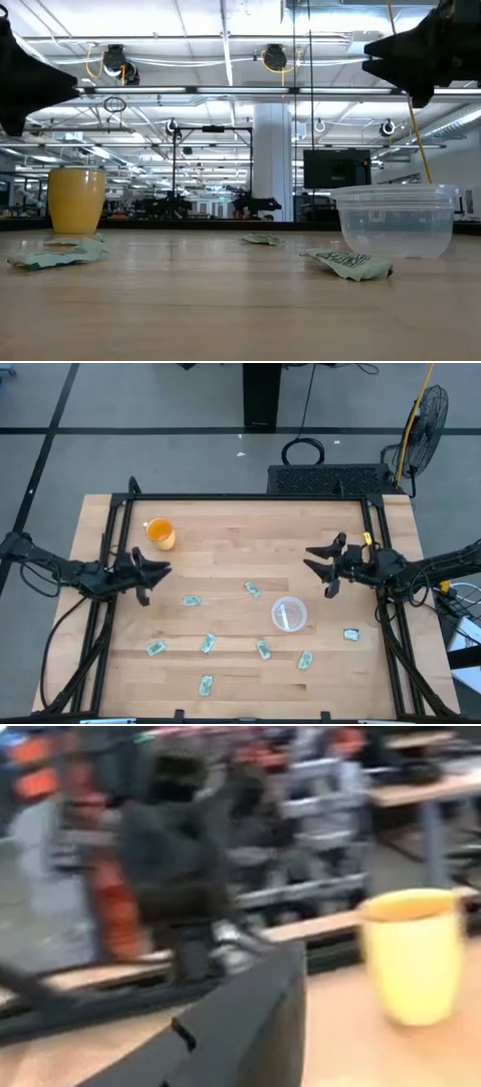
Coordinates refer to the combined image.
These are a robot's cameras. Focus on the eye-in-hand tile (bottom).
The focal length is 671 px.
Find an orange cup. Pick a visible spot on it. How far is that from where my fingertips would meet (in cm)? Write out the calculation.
Where the fingertips would meet: at (406, 968), depth ≈ 10.9 cm
Orange cup: at (416, 953), depth ≈ 55.2 cm
Ahead = object depth - fingertip depth = 55.2 - 10.9 = 44.3 cm
Right of the fingertips ≈ 5.1 cm
Down from the fingertips ≈ 6.3 cm
Straight-line distance = √(ahead² + right² + down²) = √(44.3² + 5.1² + 6.3²) = 45.0 cm
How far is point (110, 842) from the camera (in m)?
0.506
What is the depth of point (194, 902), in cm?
69.1
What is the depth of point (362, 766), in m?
2.633
